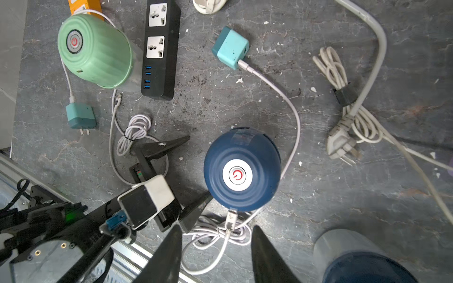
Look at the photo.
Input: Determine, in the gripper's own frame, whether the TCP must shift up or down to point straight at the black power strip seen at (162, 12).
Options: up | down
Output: up
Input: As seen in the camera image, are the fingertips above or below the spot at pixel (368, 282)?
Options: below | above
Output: above
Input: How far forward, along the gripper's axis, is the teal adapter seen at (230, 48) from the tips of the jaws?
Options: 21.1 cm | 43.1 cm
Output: 21.1 cm
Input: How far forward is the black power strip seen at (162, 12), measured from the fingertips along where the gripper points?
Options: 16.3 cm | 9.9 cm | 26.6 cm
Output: 26.6 cm
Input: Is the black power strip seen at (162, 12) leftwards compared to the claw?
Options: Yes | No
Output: Yes
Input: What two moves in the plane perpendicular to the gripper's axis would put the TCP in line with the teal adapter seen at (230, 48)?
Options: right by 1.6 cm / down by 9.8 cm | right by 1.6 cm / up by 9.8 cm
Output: right by 1.6 cm / up by 9.8 cm
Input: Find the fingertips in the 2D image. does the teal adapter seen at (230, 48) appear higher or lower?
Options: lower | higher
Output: higher
